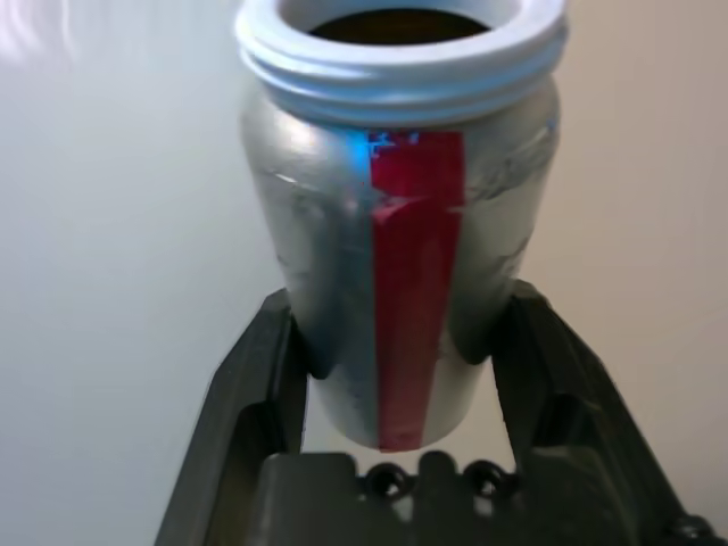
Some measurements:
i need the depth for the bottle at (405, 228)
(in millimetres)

67 millimetres

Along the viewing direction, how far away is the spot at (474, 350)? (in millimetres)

103 millimetres

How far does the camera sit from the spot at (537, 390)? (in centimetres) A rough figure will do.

8 centimetres

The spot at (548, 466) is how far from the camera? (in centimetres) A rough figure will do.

6 centimetres

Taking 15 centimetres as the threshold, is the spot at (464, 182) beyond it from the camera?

nope

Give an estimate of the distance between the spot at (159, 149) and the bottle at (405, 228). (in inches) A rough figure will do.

9 inches

